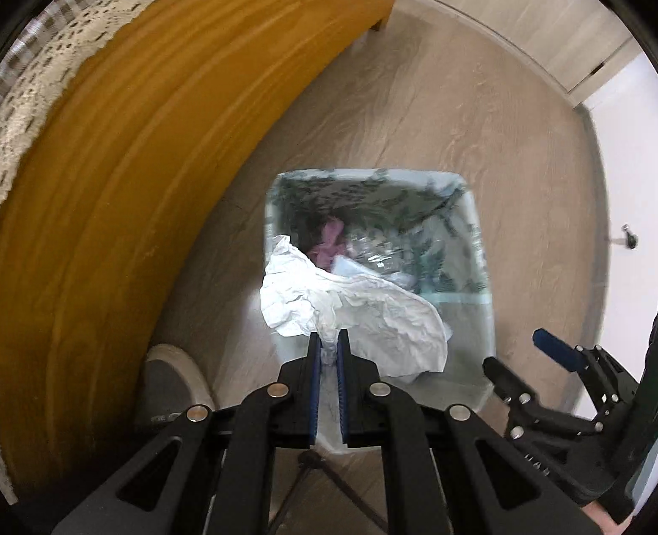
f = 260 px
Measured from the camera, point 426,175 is 24.5 centimeters away.
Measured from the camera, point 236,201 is 41.8 centimeters away.
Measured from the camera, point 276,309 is 13.3 centimeters away.
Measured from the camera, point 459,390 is 25.1 centimeters away.
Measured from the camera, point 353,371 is 8.9 centimeters away.
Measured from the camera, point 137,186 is 17.8 centimeters away.
